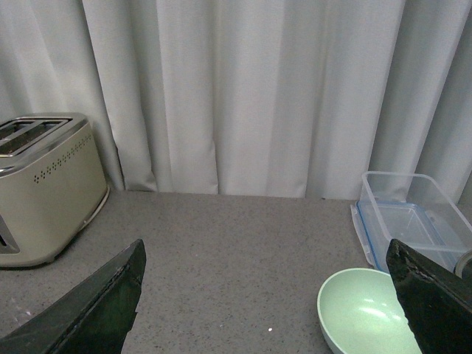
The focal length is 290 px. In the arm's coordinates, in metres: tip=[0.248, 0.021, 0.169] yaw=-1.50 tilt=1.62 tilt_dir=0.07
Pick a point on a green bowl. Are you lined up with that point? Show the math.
Green bowl: pixel (363, 320)
Going straight down, the gripper lands: below the picture
Offset right in the picture: about 0.150 m
Offset up in the picture: about 0.177 m
Picture right, in the arm's axes = (cos(yaw), sin(yaw)) = (cos(-1.50), sin(-1.50)) = (0.071, -0.997)
Picture up, in the arm's axes = (-sin(yaw), cos(yaw)) = (0.997, 0.071)
Move = offset right * picture right + offset up * picture up = 0.150 * (0.071, -0.997) + 0.177 * (0.997, 0.071) = (0.187, -0.137) m
Goal = tip + move = (0.248, 0.021) + (0.187, -0.137) = (0.435, -0.116) m
Distance to move = sqrt(0.187^2 + (-0.137)^2) = 0.232 m
Lined up (within 0.02 m)? 0.232 >= 0.02, so no
